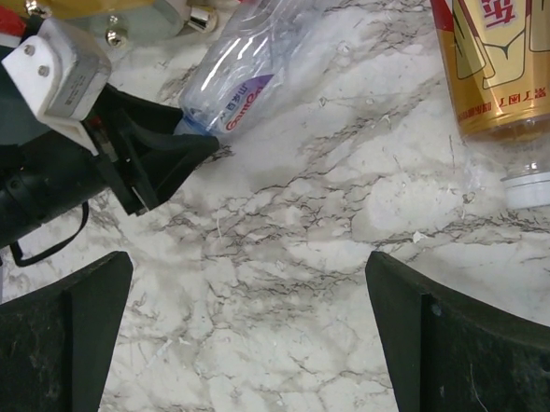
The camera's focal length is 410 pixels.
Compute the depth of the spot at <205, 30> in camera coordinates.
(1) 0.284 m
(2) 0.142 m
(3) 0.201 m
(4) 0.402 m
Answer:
4
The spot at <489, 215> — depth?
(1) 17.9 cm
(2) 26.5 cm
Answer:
2
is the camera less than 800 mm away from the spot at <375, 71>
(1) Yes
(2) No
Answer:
1
